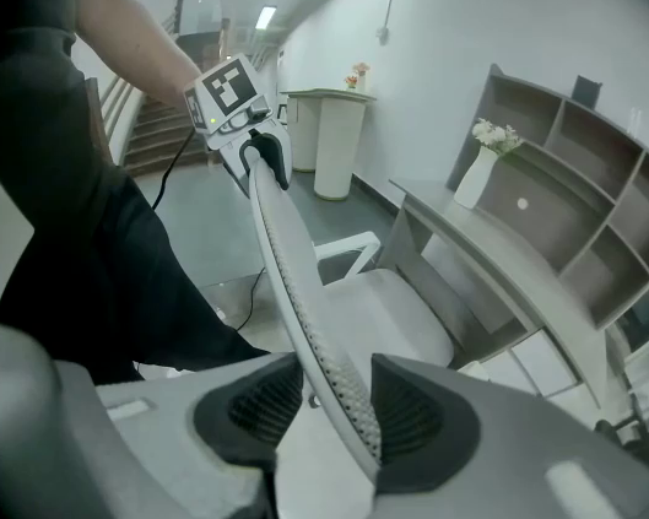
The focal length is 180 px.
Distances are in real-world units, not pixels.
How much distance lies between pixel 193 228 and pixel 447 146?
159.2 cm

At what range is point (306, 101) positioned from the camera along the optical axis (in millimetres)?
1358

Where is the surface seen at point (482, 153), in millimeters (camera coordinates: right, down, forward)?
(571, -393, 488)

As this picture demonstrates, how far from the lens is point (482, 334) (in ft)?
2.23

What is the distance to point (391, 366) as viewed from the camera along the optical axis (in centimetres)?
7.3

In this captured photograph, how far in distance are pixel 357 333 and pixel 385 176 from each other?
1238 mm

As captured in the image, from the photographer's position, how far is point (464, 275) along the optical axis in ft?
2.73

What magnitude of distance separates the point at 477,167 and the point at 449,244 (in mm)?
335

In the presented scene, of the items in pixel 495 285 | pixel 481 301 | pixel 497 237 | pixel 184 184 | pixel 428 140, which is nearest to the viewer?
pixel 495 285

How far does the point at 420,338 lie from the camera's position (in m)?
0.54

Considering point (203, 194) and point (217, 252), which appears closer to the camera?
point (217, 252)

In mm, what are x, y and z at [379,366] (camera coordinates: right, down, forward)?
(26, 52, 79)

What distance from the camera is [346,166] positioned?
1.28m

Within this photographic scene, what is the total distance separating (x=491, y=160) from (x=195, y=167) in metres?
2.60

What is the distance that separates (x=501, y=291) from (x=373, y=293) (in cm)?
42.9

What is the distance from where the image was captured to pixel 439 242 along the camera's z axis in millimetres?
950

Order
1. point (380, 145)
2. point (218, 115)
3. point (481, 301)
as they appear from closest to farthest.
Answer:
point (218, 115), point (481, 301), point (380, 145)

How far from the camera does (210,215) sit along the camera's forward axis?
1.16 meters

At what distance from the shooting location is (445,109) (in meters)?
0.74

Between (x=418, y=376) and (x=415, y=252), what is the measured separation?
3.529 feet

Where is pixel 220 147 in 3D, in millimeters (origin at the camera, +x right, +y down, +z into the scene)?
(-143, -151, 213)

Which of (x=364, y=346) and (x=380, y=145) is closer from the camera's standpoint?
(x=364, y=346)

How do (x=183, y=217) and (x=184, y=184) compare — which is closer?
(x=183, y=217)
